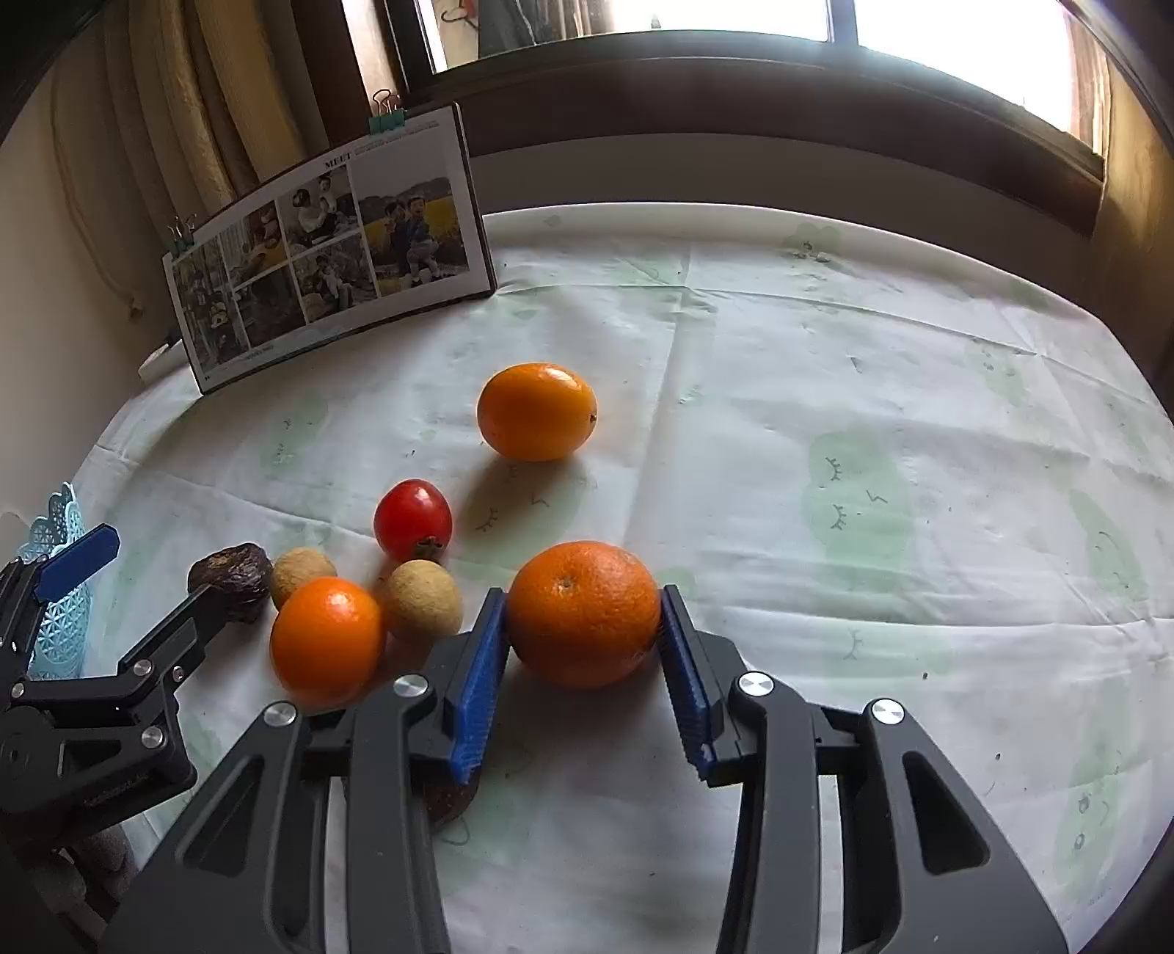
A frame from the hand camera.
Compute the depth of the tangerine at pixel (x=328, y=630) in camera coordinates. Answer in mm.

106 mm.

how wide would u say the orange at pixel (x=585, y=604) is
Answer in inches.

1.5 in.

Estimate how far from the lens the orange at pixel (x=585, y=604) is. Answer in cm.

10.1 cm.

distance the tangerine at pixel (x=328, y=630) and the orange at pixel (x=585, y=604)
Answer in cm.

7.2 cm.

